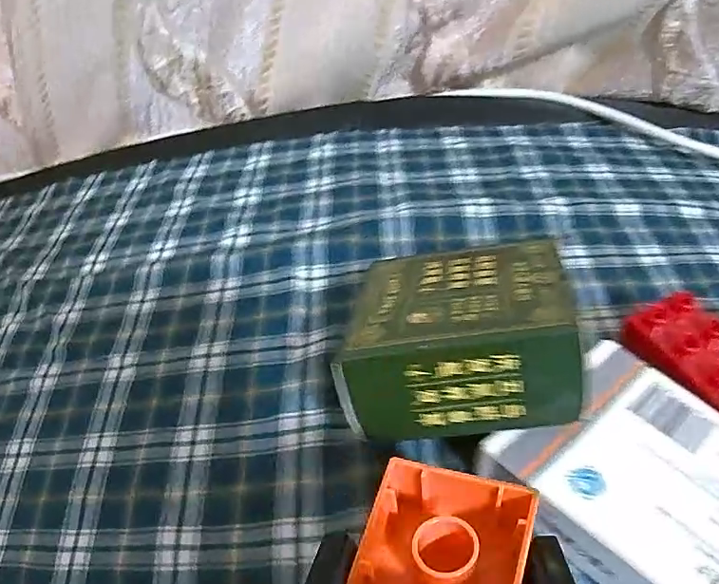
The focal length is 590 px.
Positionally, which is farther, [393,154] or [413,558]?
[393,154]

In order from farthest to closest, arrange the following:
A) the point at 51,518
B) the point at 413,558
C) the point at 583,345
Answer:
the point at 51,518 > the point at 583,345 > the point at 413,558

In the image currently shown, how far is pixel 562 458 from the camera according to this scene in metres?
0.146

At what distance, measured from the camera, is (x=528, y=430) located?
0.154 meters

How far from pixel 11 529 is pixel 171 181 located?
21.4 cm

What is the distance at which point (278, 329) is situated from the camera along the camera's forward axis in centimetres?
22.4

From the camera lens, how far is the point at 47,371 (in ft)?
0.727

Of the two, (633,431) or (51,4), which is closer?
(633,431)

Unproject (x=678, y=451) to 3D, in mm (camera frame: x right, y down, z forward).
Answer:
(90, 43, 144)

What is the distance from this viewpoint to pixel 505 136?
13.25 inches

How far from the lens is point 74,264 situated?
0.911 feet

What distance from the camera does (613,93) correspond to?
1.175ft

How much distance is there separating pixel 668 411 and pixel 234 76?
32.3 cm

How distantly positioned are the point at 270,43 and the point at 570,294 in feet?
0.897

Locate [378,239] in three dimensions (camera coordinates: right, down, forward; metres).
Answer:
(0.008, -0.023, 0.258)

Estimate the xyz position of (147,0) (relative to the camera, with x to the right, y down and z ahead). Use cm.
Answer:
(-13.0, -18.0, 30.8)

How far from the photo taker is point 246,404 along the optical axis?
197 mm

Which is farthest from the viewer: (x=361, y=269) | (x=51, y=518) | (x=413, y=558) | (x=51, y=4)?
(x=51, y=4)

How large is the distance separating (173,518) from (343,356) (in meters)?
0.075

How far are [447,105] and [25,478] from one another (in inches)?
12.35

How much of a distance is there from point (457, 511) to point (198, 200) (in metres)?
0.243

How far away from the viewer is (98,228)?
0.985 feet

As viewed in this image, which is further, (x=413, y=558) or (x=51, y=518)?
(x=51, y=518)
